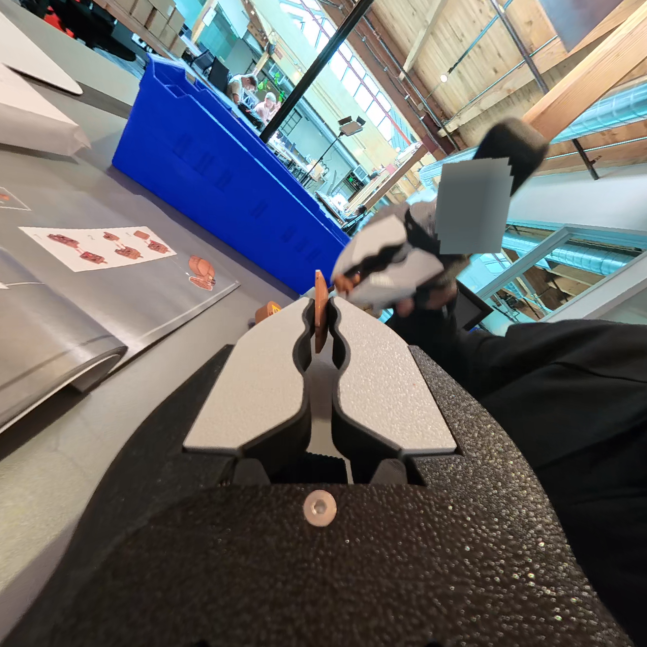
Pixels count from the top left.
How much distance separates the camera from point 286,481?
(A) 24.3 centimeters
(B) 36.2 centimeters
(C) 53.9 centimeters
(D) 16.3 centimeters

(D)

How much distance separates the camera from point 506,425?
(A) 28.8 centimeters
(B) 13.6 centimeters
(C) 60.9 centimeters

(A)

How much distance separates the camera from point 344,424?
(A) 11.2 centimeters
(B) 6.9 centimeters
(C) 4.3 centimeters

(B)

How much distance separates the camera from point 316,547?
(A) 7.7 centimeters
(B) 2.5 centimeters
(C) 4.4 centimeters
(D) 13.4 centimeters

(C)

